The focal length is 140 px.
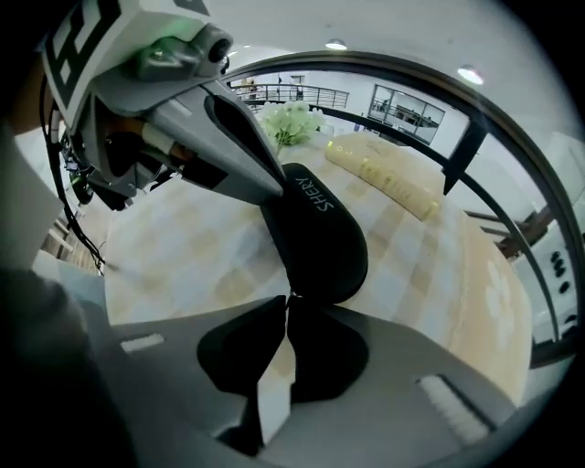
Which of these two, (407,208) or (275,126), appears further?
(275,126)

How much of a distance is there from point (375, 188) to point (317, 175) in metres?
0.100

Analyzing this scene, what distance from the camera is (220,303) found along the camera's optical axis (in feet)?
0.345

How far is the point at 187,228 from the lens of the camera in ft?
0.501

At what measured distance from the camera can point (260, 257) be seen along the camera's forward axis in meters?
0.134

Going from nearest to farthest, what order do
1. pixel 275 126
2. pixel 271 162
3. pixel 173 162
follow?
pixel 173 162, pixel 271 162, pixel 275 126

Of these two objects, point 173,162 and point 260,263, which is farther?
point 260,263

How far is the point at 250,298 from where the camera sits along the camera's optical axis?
110 millimetres

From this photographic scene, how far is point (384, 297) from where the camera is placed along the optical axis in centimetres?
10.9

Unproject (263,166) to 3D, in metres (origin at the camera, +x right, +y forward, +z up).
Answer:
(-0.019, 0.092, 0.045)

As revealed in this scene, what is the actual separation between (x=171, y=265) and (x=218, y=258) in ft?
0.195

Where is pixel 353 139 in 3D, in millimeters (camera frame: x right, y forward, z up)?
(124, 232, 178)

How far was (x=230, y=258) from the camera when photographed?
0.132 metres

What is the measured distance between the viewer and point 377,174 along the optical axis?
18.9 cm

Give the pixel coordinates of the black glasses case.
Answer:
(320,238)

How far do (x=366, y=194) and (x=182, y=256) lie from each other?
0.262 m

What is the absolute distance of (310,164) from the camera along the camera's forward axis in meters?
0.246

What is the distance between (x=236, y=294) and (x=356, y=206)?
0.591 feet
